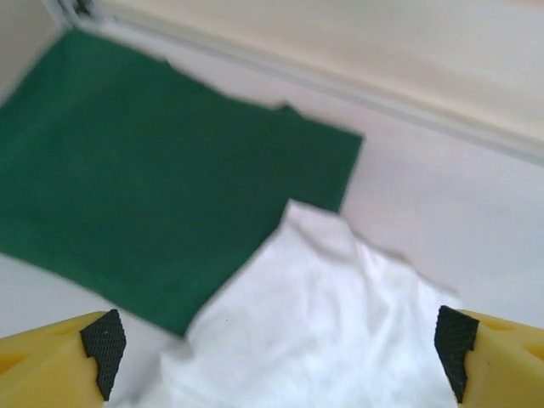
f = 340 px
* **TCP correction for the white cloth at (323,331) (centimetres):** 3.8 to the right / 13.6 down
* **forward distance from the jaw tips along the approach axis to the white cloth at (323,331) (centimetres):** 12.8
